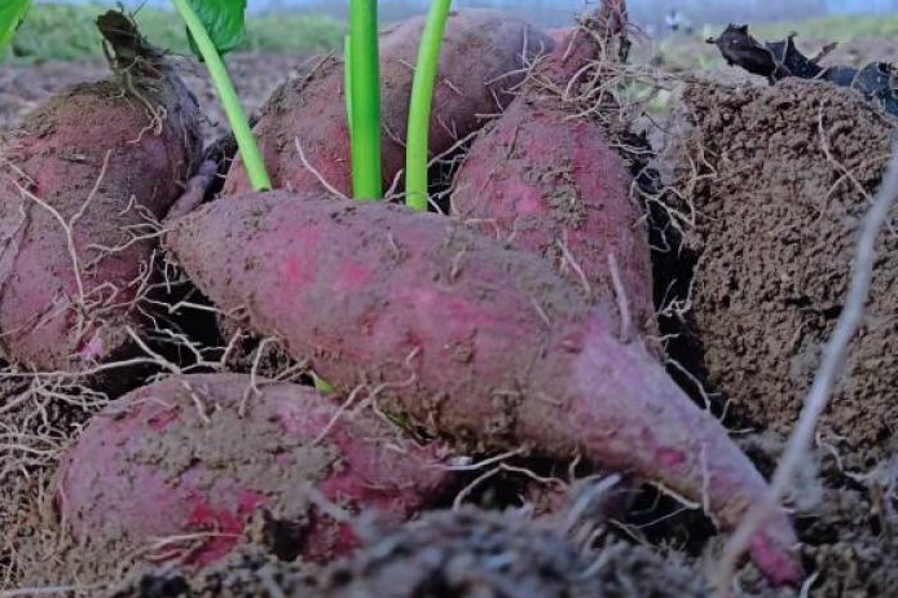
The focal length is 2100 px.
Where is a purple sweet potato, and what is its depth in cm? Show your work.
Pixel: (465, 341)
Endpoints: (194, 214), (791, 528)
Size in pixels = √((791 − 194)² + (528 − 214)²) = 675 px
True size ≈ 16.0 cm
Distance from the camera = focal length × true size ÷ size in pixels = 2100 × 16.0 ÷ 675 = 49.8 cm
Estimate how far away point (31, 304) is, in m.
0.587
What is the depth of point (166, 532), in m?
0.495
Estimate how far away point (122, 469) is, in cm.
50.7
